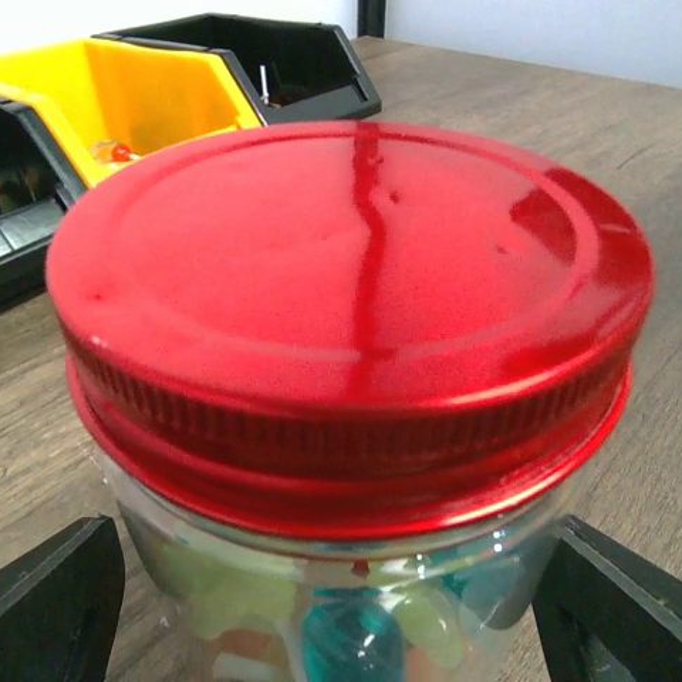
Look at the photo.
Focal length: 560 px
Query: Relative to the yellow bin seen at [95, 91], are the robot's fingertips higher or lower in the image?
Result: lower
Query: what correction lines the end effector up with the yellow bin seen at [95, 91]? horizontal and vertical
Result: left 16.9 centimetres and up 7.0 centimetres
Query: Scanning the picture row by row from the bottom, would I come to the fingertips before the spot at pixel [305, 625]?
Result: no
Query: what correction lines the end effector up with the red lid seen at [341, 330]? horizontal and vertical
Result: right 0.1 centimetres and up 5.3 centimetres
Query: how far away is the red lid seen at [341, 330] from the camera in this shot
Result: 4.7 centimetres
